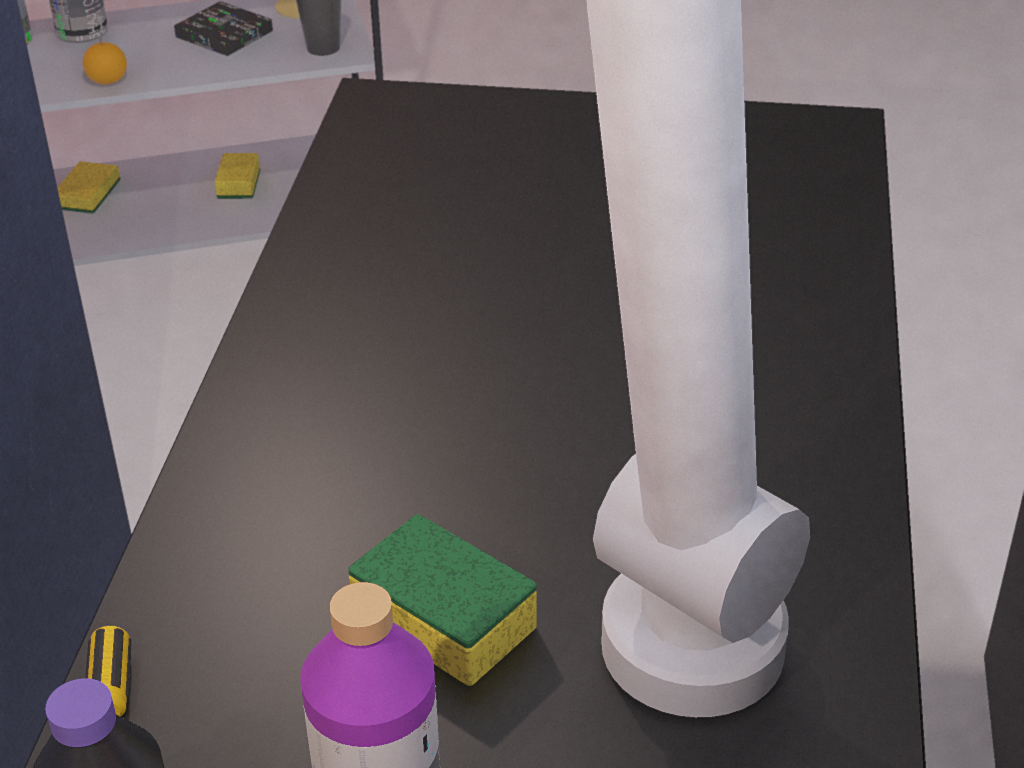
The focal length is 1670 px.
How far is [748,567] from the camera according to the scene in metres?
0.896

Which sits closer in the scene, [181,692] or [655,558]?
[655,558]

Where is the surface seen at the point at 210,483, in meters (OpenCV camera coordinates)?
(-0.204, 0.067, 1.125)

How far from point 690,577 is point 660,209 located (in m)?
0.250

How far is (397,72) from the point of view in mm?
3078

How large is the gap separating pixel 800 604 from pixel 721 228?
1.184 ft

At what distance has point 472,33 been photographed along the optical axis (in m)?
3.196

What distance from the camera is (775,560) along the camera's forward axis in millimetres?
920

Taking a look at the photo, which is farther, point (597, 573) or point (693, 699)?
point (597, 573)

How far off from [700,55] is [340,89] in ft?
3.010

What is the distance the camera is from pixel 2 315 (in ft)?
5.264

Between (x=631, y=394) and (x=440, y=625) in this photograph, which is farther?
(x=440, y=625)

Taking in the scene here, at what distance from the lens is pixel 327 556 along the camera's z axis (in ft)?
3.508

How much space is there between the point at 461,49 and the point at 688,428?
94.89 inches

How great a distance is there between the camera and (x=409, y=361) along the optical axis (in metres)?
1.228

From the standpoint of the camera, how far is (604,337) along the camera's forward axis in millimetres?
1248

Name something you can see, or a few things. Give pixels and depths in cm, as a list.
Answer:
- bottle [369, 689]: 81.3 cm

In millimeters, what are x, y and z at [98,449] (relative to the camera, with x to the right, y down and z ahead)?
(-468, 74, 1886)
